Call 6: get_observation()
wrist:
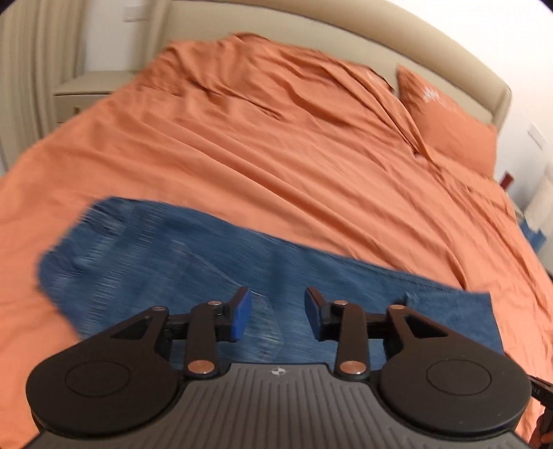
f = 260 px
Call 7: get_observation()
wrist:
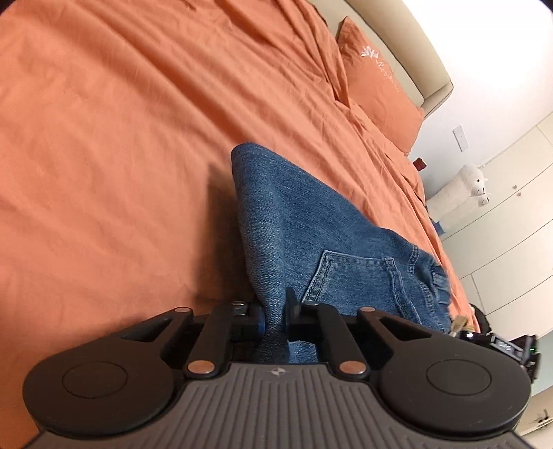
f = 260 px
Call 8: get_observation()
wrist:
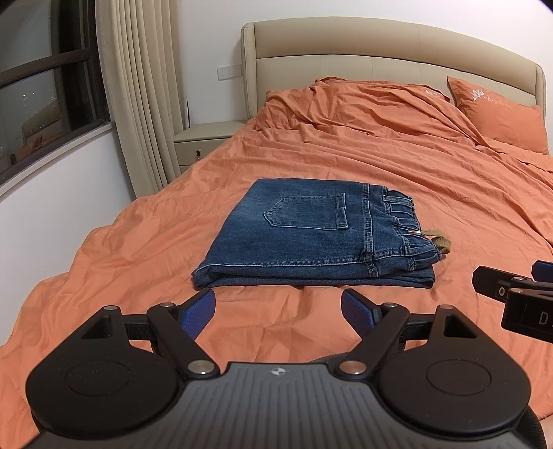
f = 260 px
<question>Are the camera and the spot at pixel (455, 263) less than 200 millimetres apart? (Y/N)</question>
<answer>N</answer>
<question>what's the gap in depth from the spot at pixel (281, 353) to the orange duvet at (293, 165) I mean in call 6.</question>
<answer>261 millimetres</answer>
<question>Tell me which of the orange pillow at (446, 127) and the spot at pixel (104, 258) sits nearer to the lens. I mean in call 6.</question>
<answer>The spot at pixel (104, 258)</answer>
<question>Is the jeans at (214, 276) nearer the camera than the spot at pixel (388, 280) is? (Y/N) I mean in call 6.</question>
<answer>Y</answer>
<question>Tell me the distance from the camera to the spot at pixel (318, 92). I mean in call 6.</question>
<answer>729 millimetres</answer>
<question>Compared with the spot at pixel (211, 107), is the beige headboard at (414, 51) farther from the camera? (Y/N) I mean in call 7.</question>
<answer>Y</answer>
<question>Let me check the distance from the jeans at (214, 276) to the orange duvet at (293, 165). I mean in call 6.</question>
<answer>307 millimetres</answer>
